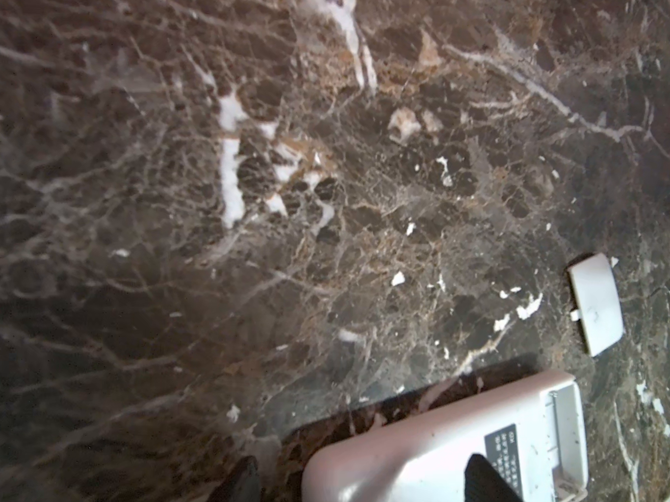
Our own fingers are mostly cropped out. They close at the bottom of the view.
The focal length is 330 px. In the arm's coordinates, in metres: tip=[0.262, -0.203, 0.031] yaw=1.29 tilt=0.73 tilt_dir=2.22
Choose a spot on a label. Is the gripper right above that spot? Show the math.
Label: at (502, 452)
Spot straight below the gripper: (351, 470)
Gap right in the picture ≈ 0.063 m
Gap up in the picture ≈ -0.006 m (measured in the arm's xy plane; from this camera angle, the point appears above the landing spot)
Picture right, in the arm's axes = (cos(yaw), sin(yaw)) = (cos(1.29), sin(1.29)) = (0.277, 0.961)
Picture up, in the arm's axes = (-sin(yaw), cos(yaw)) = (-0.961, 0.277)
Move = gap right * picture right + gap up * picture up = 0.063 * (0.277, 0.961) + (-0.006) * (-0.961, 0.277) = (0.023, 0.059) m
Goal = tip + move = (0.262, -0.203) + (0.023, 0.059) = (0.285, -0.144) m
Distance to move = sqrt(0.023^2 + 0.059^2) = 0.063 m
Lined up (within 0.02 m)? 0.063 >= 0.02, so no
